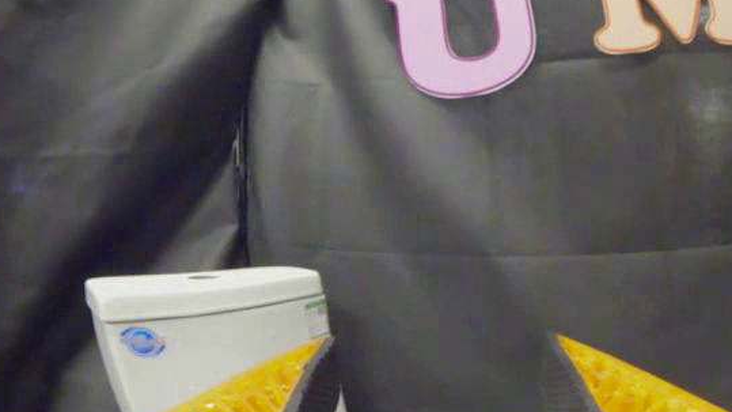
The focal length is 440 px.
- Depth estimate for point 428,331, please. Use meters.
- 0.763 meters
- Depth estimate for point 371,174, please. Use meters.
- 0.824 meters
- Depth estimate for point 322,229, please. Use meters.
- 0.864 meters
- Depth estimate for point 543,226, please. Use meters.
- 0.667 meters
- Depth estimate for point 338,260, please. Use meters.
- 0.846 meters
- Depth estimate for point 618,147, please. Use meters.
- 0.596 meters
